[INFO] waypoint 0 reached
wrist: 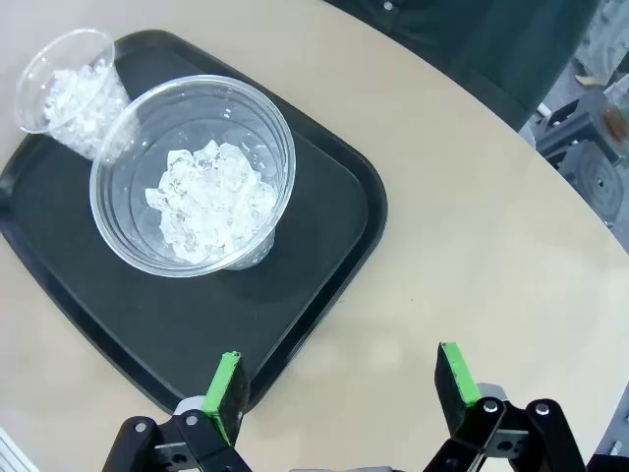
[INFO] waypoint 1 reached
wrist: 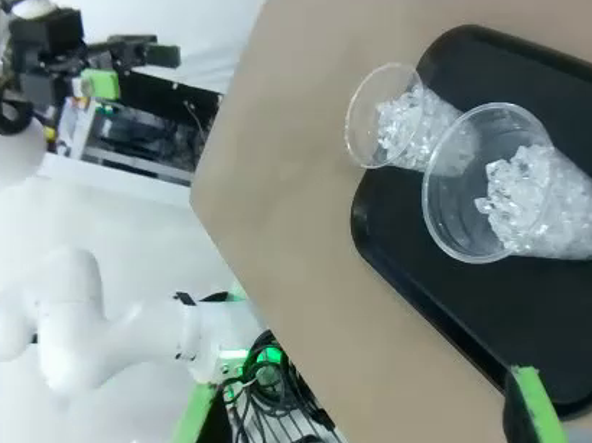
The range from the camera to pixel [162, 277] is 1987 mm.
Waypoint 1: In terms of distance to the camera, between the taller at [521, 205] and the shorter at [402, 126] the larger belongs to the shorter.
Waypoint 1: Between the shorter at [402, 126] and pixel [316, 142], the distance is 253 mm.
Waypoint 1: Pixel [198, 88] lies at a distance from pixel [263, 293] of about 1897 mm.
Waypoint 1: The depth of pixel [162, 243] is 1923 mm.
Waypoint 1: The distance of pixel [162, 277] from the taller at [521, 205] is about 1852 mm.
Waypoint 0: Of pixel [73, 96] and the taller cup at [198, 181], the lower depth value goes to the taller cup at [198, 181].
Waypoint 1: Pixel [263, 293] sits 700 mm from the camera.
